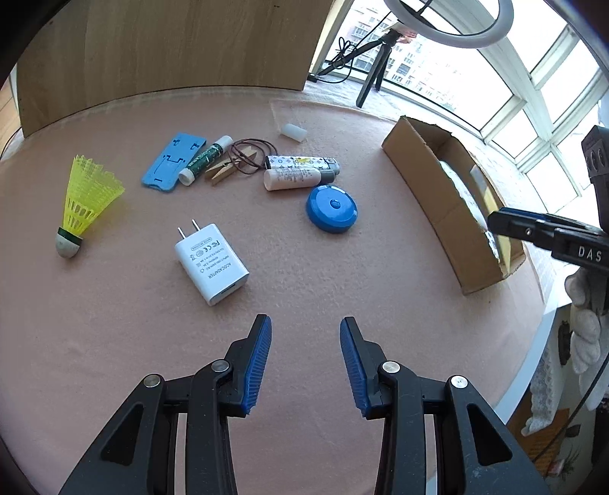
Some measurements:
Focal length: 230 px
For the white cap seen at (225,141) to have a smaller x coordinate than the blue round tape measure, which way must the x-axis increase across the image: left or right?
A) right B) left
=> A
If you stuck a marker halfway between the white cap seen at (225,141) and the blue round tape measure, which side of the marker would the white cap seen at (225,141) be on, right or left?
A) left B) right
=> A
